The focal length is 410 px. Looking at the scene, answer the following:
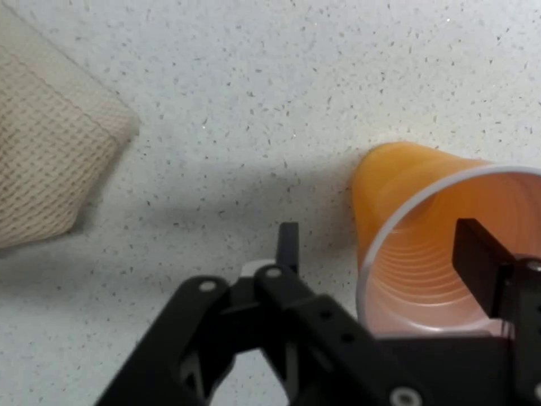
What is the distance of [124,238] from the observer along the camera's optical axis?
0.271 meters

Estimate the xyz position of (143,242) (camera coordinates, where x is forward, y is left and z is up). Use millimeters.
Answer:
(272, 81, -25)

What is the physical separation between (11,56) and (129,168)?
7.8 cm

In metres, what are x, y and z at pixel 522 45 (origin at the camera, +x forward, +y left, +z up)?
(0.226, -0.143, 0.090)

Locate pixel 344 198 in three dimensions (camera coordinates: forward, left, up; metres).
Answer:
(0.260, -0.047, 0.003)

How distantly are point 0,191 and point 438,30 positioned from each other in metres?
0.240

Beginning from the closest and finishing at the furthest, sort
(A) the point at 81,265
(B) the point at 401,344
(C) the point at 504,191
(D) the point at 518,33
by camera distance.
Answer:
(B) the point at 401,344 → (C) the point at 504,191 → (D) the point at 518,33 → (A) the point at 81,265

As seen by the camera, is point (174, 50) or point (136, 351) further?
point (174, 50)

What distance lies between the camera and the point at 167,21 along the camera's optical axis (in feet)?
0.738

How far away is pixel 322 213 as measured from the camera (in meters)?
0.263

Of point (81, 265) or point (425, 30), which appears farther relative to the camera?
point (81, 265)

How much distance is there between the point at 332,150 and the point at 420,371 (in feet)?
0.587

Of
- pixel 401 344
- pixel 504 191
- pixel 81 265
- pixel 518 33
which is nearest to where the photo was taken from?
pixel 401 344

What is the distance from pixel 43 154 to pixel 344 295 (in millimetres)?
199

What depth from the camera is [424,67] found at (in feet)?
0.758

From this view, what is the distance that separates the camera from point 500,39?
0.225m

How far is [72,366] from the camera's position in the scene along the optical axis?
0.306m

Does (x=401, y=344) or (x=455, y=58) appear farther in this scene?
(x=455, y=58)

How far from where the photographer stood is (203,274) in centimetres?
28.0

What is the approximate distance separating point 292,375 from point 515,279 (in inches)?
2.64

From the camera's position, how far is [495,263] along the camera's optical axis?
12.5 centimetres

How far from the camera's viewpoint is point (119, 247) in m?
0.273

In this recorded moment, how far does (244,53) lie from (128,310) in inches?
7.33
